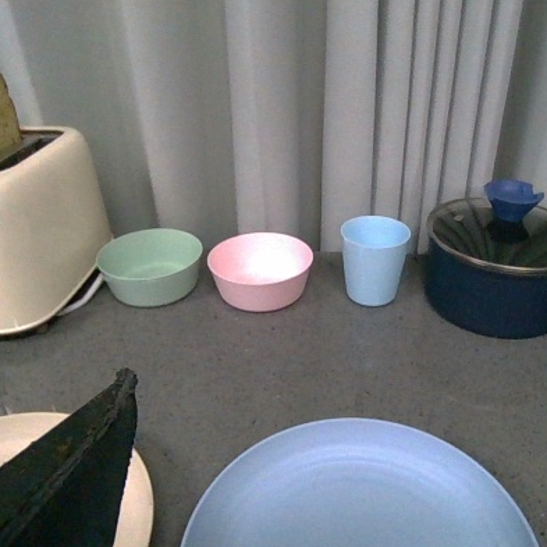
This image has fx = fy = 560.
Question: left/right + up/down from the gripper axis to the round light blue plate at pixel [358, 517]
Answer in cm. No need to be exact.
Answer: right by 2 centimeters; down by 27 centimeters

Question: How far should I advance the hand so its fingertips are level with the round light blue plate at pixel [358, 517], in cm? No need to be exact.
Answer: 17 centimeters

